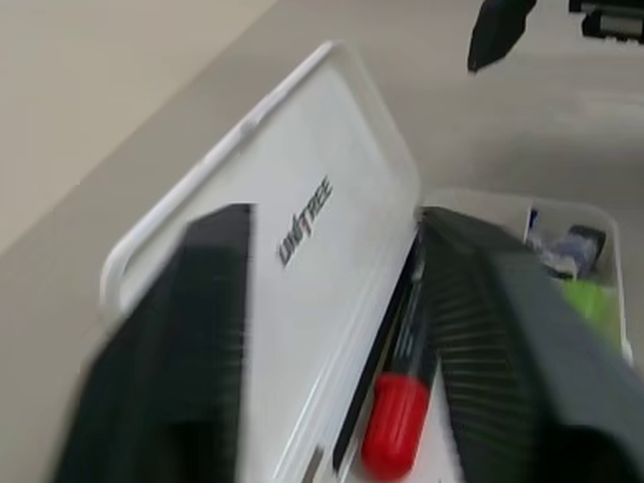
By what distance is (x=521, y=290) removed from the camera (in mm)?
72

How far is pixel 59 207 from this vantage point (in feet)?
1.17

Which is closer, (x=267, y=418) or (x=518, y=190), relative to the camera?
(x=267, y=418)

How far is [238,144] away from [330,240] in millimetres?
53

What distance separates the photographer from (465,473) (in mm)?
79

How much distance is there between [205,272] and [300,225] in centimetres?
14.7

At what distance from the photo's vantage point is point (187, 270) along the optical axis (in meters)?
0.07

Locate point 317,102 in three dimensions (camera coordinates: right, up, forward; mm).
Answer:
(-2, 55, 254)

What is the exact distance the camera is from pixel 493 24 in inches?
11.50

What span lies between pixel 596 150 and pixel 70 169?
1.020ft

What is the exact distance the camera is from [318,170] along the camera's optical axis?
240mm

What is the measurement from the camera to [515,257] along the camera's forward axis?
0.257 feet

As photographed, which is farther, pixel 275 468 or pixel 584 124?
pixel 584 124

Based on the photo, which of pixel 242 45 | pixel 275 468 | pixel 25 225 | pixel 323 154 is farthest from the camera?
pixel 242 45

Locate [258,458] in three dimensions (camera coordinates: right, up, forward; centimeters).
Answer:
(-1.7, -5.8, 18.1)

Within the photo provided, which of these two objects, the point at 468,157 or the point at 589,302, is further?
the point at 468,157

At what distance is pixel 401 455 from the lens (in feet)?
0.66

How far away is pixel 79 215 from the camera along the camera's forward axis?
13.76 inches

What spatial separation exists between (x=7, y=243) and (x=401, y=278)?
0.20 m

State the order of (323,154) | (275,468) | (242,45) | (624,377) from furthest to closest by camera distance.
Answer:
(242,45) > (323,154) > (275,468) > (624,377)

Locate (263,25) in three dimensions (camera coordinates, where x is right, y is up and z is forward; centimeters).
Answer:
(-5.5, 20.3, 60.3)
